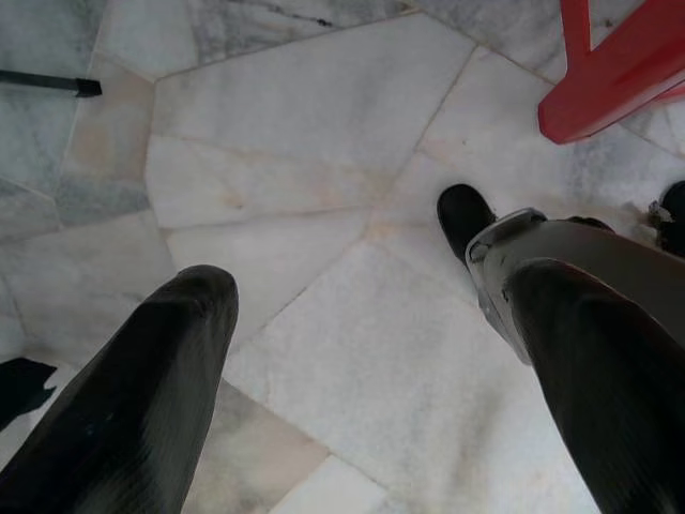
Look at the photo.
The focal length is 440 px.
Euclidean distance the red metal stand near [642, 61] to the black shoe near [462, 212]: 264 mm
